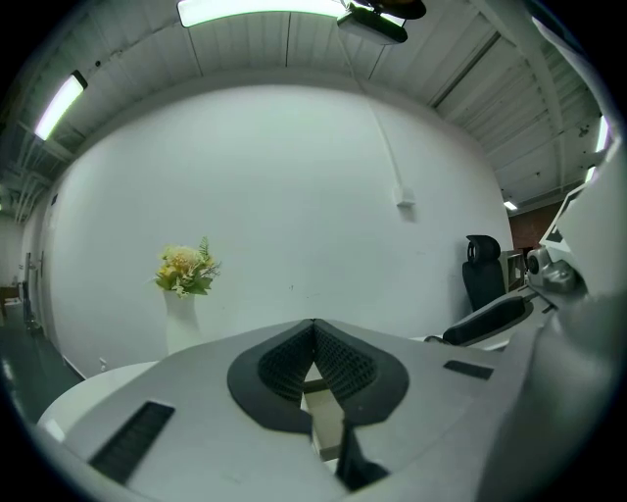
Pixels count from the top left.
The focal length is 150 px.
Which one is more in the foreground, point column 379, row 175 or point column 211, row 181?
Answer: Point column 211, row 181.
What is the distance between the camera and point column 311, row 119 (inches)?
Answer: 24.4 inches.
Which is at less depth: point column 382, row 124 or point column 289, row 254?
Answer: Point column 289, row 254.
Point column 251, row 161 is how far from the camera (inches)?
Answer: 21.3 inches.
If I'm looking through this camera, how far away is point column 256, row 158 (inches)?
Answer: 21.4 inches.
